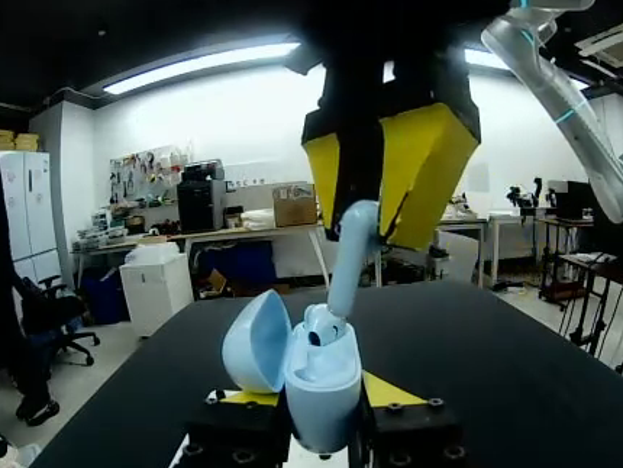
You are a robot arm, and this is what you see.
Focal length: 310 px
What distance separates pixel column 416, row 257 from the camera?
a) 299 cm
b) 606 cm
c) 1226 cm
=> a
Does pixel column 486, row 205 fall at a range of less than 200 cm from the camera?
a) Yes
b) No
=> b
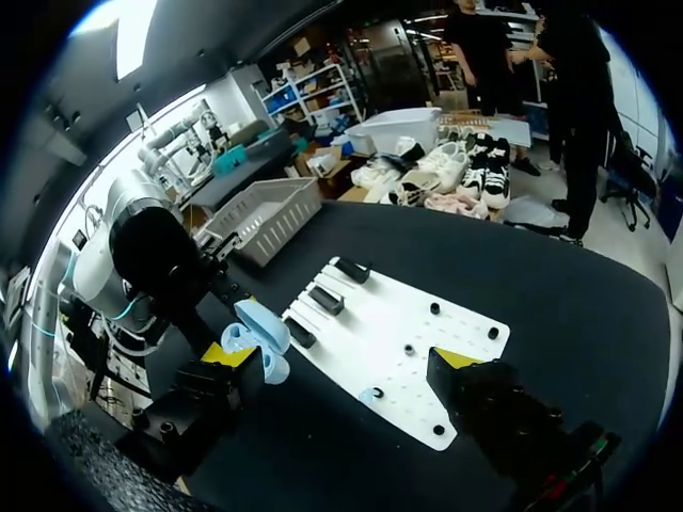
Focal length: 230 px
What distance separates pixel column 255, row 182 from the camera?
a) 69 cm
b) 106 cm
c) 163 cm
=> a
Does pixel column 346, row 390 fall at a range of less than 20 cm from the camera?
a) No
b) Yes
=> a
